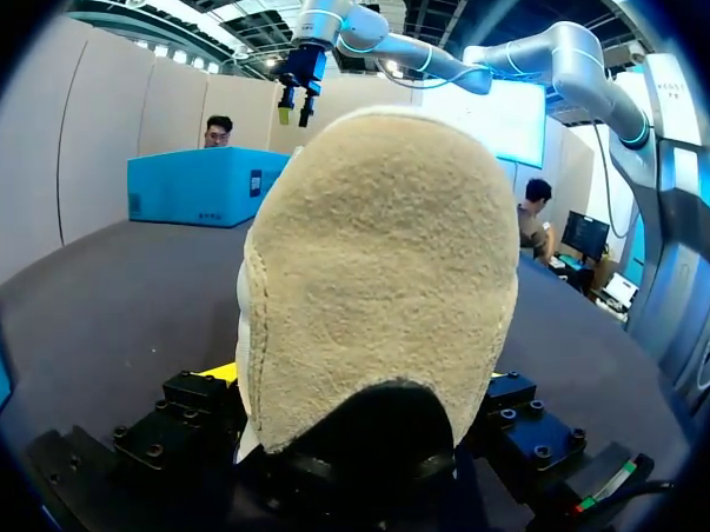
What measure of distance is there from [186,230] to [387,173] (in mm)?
434

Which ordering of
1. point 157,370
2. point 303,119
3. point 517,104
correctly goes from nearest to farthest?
point 157,370 → point 303,119 → point 517,104

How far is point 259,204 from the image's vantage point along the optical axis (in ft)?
1.635

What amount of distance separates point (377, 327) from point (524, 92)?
6.839 feet

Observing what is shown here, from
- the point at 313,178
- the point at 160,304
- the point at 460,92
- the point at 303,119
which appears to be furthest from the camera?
the point at 460,92

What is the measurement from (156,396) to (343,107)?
2582mm

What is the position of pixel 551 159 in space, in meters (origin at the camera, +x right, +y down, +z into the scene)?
(1.898, -1.030, 1.674)

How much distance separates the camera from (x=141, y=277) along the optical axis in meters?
0.191

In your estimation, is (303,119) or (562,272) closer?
(303,119)

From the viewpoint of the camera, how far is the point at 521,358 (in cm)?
15.8

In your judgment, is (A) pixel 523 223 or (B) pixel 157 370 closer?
(B) pixel 157 370

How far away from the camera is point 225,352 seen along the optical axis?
0.134 metres

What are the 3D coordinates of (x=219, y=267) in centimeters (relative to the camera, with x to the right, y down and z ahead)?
(-14.7, 0.2, 24.3)

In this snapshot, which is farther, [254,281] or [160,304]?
[160,304]

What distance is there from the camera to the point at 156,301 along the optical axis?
162 millimetres

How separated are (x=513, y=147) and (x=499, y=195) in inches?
74.90

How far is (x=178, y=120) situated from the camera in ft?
4.957

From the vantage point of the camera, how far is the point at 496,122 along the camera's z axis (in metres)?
1.392

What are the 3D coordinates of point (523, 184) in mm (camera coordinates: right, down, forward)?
(1309, -638, 1538)

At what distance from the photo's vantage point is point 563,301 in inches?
10.70

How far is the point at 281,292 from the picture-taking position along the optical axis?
45 mm

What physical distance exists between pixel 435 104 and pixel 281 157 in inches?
70.18

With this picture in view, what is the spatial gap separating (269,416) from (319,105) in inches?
106.07
